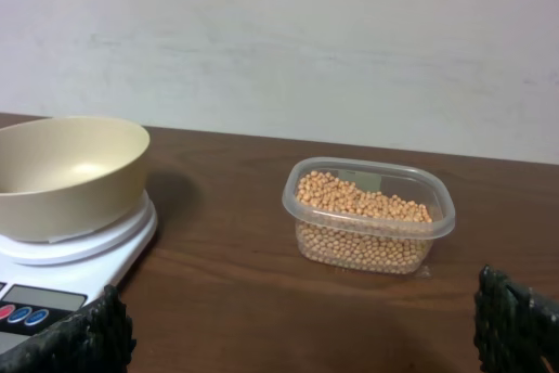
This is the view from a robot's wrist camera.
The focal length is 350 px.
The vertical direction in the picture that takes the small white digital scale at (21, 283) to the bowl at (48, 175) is up.
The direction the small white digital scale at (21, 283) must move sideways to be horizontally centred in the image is right.
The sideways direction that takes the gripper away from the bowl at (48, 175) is right.
